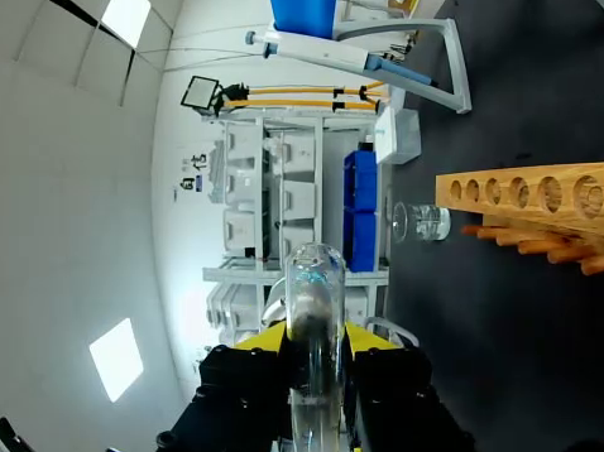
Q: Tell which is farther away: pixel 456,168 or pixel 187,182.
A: Of the pair pixel 456,168 and pixel 187,182, the one farther out is pixel 187,182.
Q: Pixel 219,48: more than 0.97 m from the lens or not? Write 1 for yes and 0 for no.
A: 1
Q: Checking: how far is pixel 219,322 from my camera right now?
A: Pixel 219,322 sits 1.98 m from the camera.
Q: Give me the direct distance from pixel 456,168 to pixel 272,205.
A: The Euclidean distance from pixel 456,168 to pixel 272,205 measures 1.96 m.
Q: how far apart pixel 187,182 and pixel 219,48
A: The straight-line distance between pixel 187,182 and pixel 219,48 is 1.45 m.
